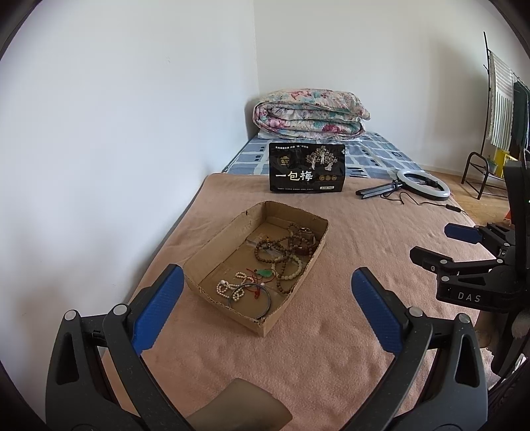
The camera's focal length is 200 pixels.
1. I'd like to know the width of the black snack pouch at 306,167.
0.15m.
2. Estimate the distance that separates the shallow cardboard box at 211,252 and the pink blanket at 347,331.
0.28m.
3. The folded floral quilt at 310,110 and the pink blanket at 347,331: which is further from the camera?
The folded floral quilt.
